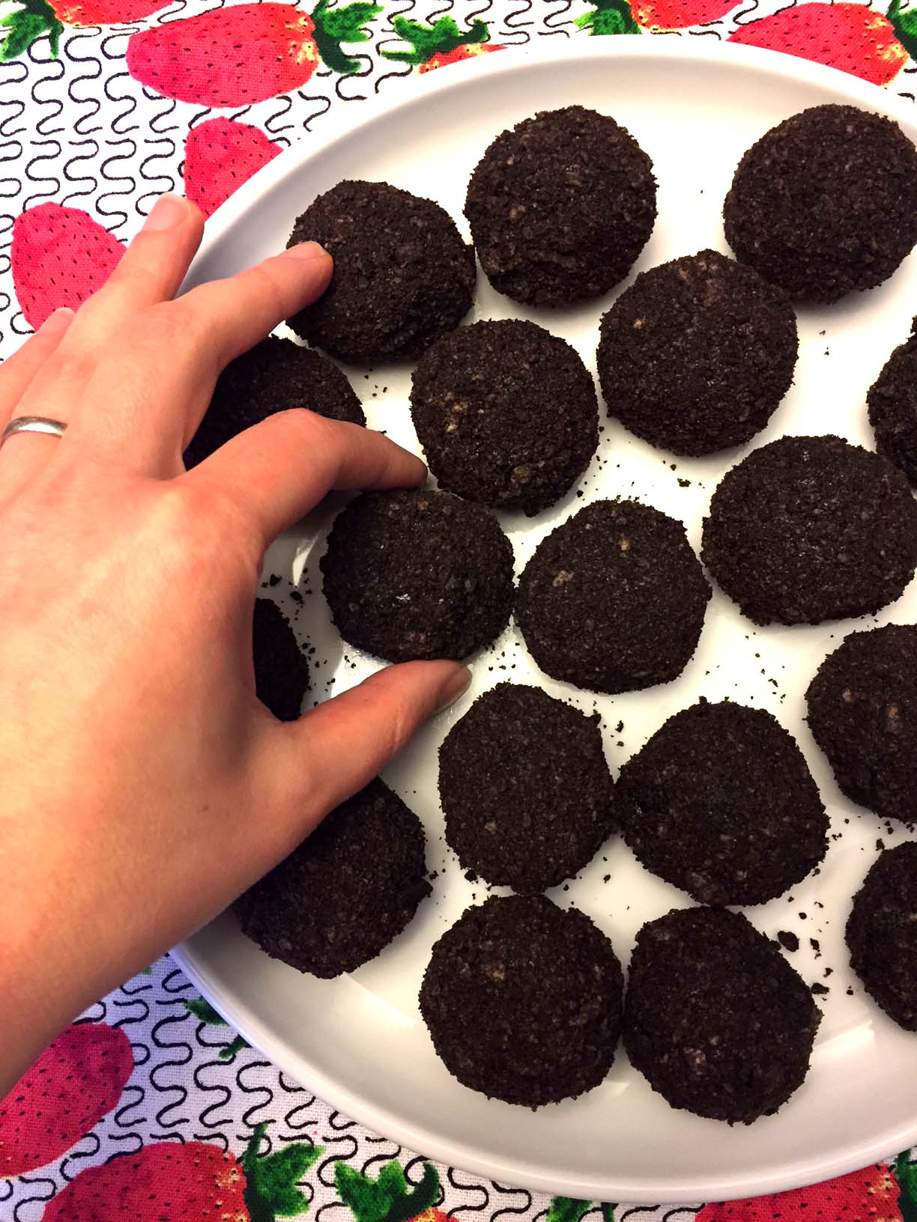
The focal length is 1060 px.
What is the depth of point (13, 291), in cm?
27.7
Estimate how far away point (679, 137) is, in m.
0.25
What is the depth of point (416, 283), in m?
0.23
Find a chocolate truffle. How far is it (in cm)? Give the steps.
Location: (524, 788)
Edge pixels: (512, 684), (537, 891)
Apparent size = sqrt((537 - 512)^2 + (891 - 684)^2) = 209 px
Real size: about 4.4 cm
Depth = focal length * real size / apparent size = 1060 * 4.4 / 209 = 22.3 cm
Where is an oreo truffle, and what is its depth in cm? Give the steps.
Location: (524, 1001)
Edge pixels: (482, 906), (568, 1096)
Apparent size = sqrt((568 - 482)^2 + (1096 - 906)^2) = 209 px
Real size: about 4.2 cm
Depth = focal length * real size / apparent size = 1060 * 4.2 / 209 = 21.3 cm
